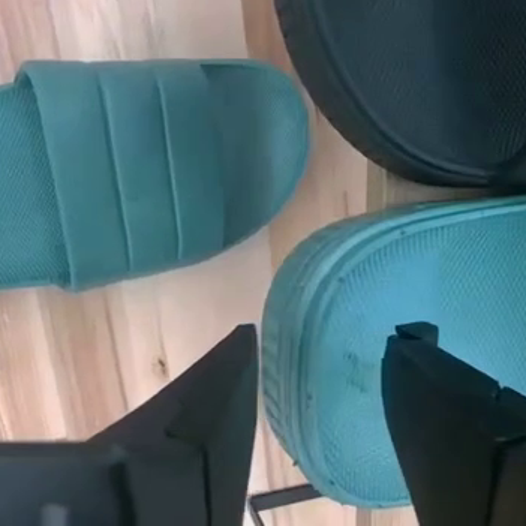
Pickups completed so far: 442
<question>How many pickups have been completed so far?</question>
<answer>So far, 442 pickups have been completed.</answer>
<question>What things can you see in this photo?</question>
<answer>There are teal slide sandals, part of a black piece of footwear, and black gripper fingers over a wooden surface.</answer>
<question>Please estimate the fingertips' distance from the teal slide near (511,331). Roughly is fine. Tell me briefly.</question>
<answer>Roughly 6cm.</answer>
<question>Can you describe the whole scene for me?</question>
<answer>A black gripper reaches in from the bottom of the view, with its fingers around the end of a teal sandal. Another teal slide lies to the left, and part of a dark piece of footwear shows at the top right. They are all on a light wooden surface.</answer>
